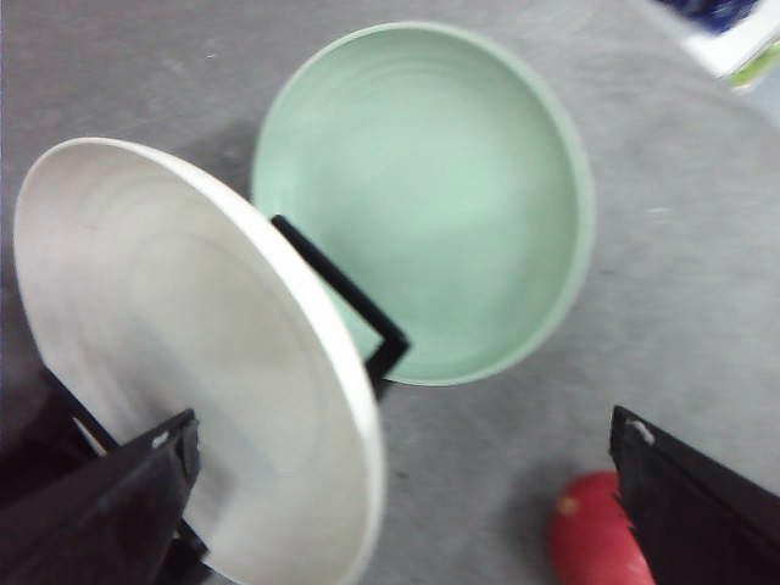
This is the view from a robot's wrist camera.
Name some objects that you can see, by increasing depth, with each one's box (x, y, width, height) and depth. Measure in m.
red apple: [548, 472, 106, 113]; 0.303 m
light green plate: [252, 23, 343, 362]; 0.334 m

